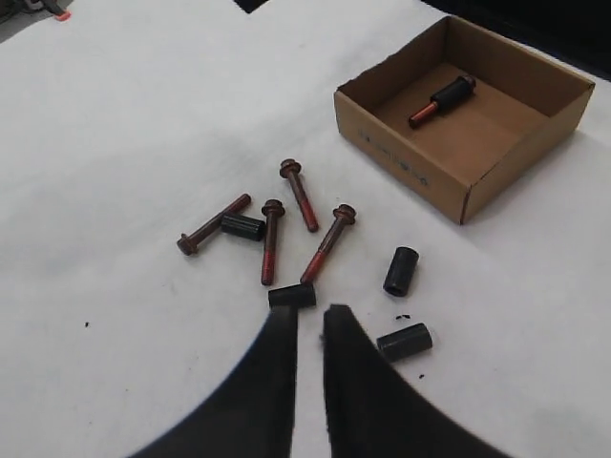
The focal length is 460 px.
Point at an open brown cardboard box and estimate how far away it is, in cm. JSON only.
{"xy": [401, 157], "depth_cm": 38.0}
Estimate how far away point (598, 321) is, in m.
0.32
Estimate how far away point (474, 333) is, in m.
0.32
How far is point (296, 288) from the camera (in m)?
0.34
